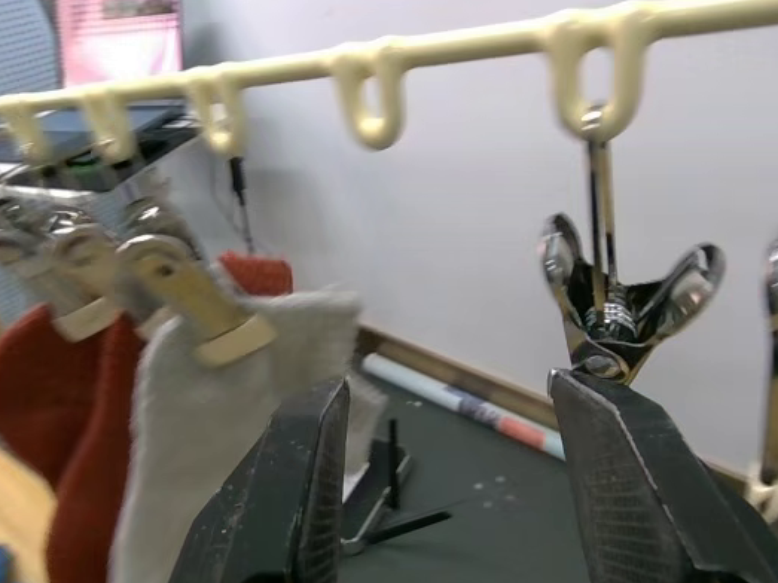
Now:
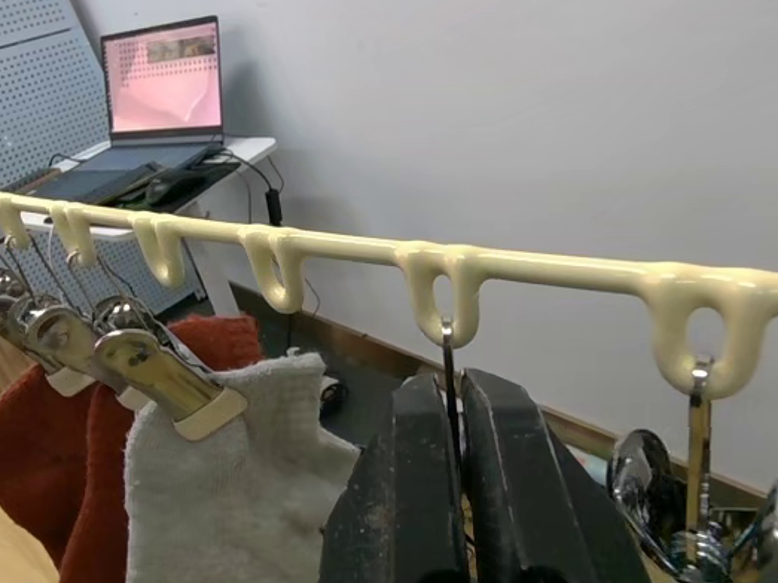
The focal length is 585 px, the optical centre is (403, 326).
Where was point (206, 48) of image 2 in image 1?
[165, 6]
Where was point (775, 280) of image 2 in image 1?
moved
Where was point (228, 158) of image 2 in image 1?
[190, 123]
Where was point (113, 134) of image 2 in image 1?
hidden
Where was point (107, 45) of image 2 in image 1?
out of view
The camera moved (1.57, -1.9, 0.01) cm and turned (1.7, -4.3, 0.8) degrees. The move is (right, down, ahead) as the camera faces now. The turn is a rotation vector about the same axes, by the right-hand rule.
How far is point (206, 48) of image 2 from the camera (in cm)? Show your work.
In image 1: (165, 6)
Lens distortion: small
Corrected for the turn = (165, 6) rotated by (-1.7, 4.3, -0.8) degrees = (214, 39)
Parallax in y = 39 - 48 = -9 px, too small to triangulate
Depth ~ 114.1 cm
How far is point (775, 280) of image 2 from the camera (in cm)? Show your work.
In image 1: it moved, so can't triangulate
Depth ~ 8.2 cm
